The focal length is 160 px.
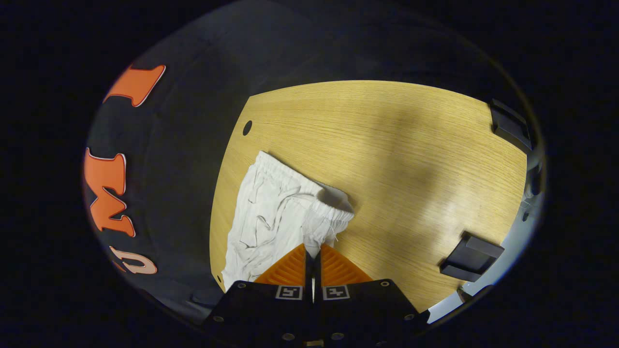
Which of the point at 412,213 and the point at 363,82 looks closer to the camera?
the point at 412,213

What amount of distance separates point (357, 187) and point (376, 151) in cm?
6.1

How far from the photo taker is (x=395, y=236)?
0.502 ft

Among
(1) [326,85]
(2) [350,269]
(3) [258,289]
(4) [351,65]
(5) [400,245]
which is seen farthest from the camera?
(4) [351,65]

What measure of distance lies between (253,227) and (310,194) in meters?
0.18

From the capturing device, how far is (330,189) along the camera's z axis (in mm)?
211

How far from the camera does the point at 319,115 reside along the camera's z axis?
26.4 centimetres

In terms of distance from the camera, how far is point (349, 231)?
192 mm

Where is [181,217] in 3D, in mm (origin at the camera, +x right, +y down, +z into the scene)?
(-558, 196, 479)

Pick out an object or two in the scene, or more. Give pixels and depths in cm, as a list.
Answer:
- trousers (266, 217): 28.8 cm

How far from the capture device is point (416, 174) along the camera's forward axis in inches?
5.99

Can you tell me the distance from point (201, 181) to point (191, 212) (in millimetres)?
170

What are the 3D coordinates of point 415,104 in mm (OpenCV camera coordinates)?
(148, -117, 156)

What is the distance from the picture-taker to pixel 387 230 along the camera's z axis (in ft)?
0.53

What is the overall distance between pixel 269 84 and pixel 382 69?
1.622ft

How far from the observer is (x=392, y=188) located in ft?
0.55

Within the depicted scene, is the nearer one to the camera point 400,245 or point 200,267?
point 400,245

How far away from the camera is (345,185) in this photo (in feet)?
0.69
